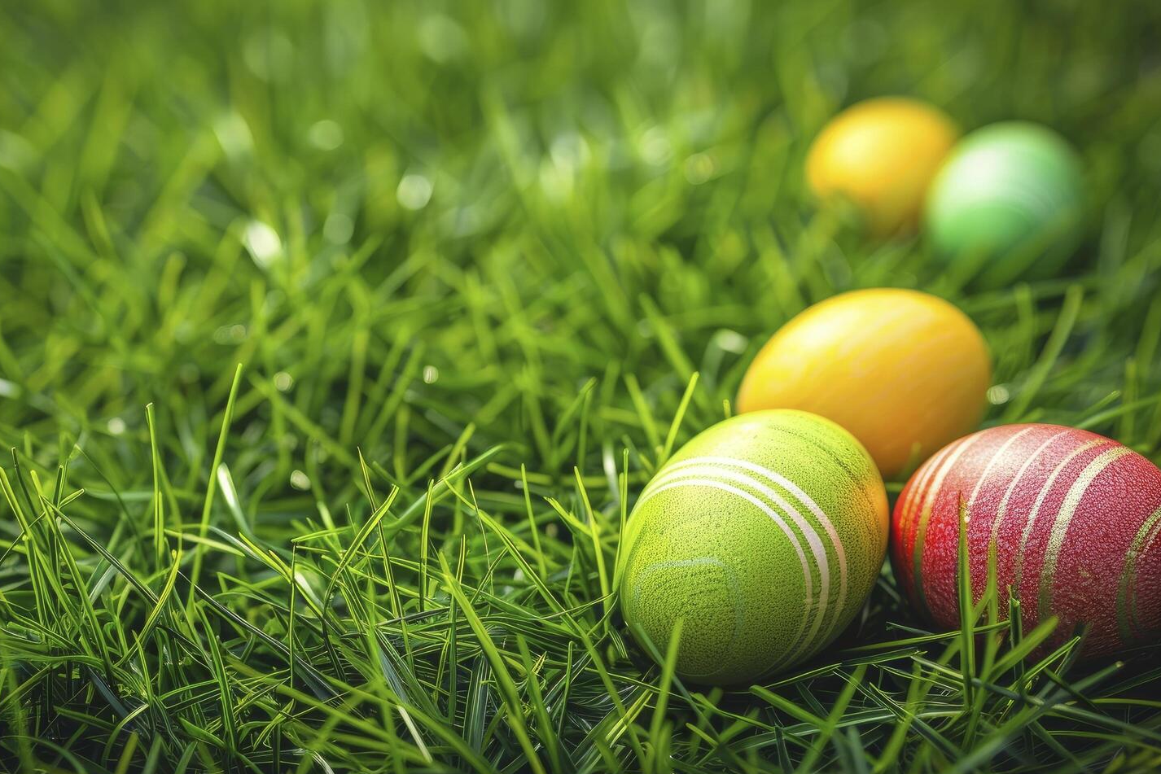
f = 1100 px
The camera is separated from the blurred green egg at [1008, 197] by 0.31 meters.
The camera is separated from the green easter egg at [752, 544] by 0.20 meters.
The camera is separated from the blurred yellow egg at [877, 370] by 0.24 meters.
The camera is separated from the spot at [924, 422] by 0.24 meters.
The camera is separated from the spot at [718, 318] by 0.30 meters.
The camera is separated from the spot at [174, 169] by 0.36 meters.
